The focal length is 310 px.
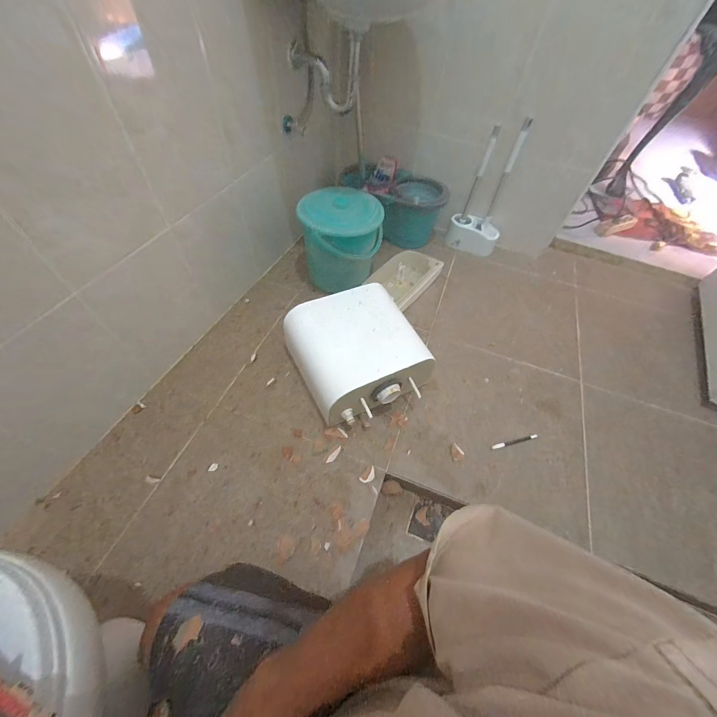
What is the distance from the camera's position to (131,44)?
55.6 cm

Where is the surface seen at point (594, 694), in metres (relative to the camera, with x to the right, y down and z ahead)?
(0.095, 0.135, 0.125)

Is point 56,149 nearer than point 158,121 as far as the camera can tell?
Yes

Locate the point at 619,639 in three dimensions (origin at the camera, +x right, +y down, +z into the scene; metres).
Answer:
(0.114, 0.123, 0.135)

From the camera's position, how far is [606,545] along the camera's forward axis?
72.7 cm

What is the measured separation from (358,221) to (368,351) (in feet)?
1.42

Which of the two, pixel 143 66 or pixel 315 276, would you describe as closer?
pixel 143 66

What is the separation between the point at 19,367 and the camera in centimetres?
58.5

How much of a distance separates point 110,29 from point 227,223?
426mm

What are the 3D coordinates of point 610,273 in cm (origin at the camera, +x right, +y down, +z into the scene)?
(101.5, -34.4, 124.4)

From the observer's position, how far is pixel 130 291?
2.435ft

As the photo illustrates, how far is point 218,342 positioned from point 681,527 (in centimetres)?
135.6

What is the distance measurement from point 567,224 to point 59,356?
1.76 m

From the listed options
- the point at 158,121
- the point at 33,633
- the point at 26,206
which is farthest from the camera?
the point at 158,121

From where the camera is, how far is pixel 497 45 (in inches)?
36.65

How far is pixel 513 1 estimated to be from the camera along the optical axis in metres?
0.86

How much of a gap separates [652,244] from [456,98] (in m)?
1.00

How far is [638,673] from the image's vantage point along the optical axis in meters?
0.12

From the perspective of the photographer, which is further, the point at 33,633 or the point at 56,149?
the point at 56,149

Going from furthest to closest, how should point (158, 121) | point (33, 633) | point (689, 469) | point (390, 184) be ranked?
1. point (390, 184)
2. point (689, 469)
3. point (158, 121)
4. point (33, 633)

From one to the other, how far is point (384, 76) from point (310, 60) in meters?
0.27

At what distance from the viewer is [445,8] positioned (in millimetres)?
917

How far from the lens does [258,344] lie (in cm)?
99.6
